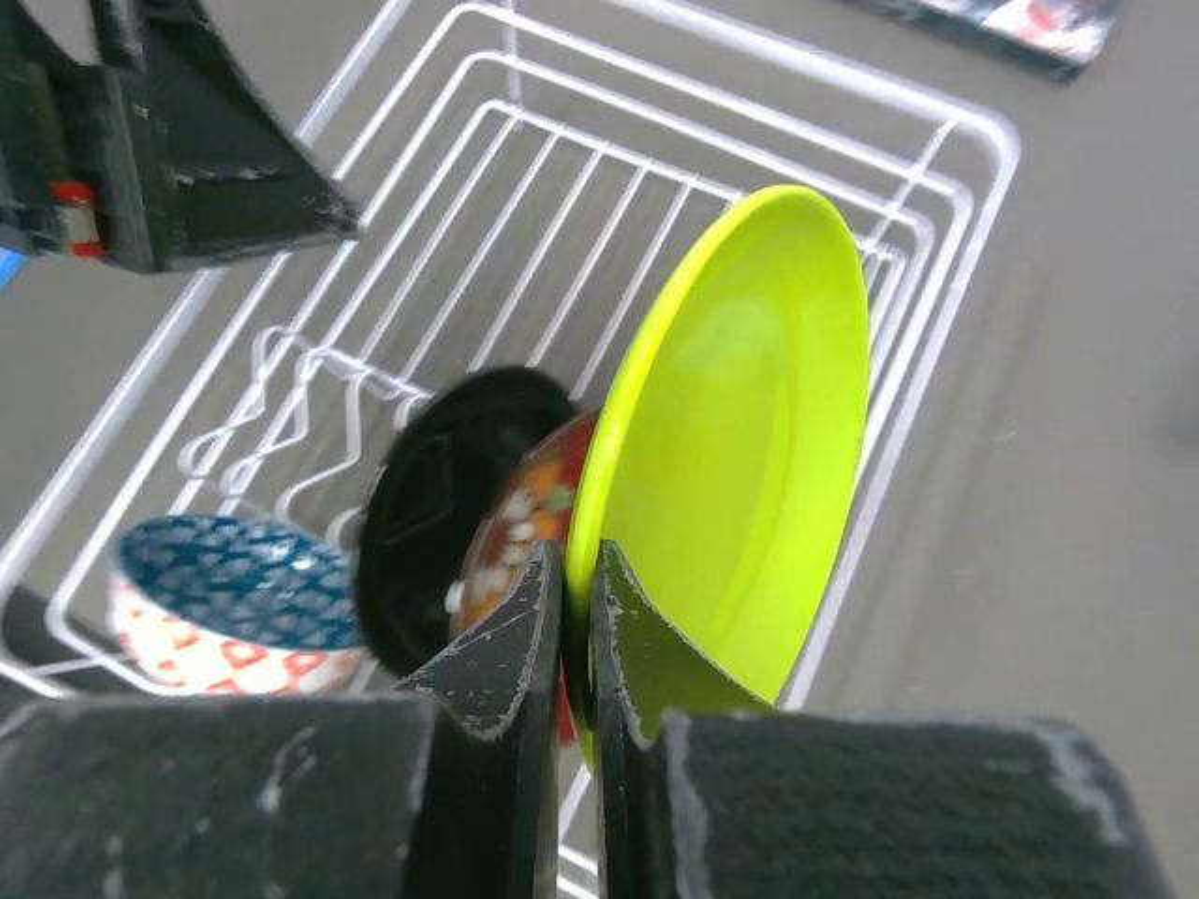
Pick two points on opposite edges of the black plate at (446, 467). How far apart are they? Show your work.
True size ≈ 12.8 cm
Edges: (366, 639), (519, 368)
Size in the image = √((519 − 366)² + (639 − 368)²) = 311 px
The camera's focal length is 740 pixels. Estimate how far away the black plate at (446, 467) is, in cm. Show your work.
Depth = focal length × true size / size in the image = 740 × 12.8 / 311 = 30.5 cm
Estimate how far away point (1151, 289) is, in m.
0.438
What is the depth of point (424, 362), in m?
0.434
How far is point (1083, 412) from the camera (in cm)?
41.8
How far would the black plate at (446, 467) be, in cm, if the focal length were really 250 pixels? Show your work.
Depth = focal length × true size / size in the image = 250 × 12.8 / 311 = 10.3 cm
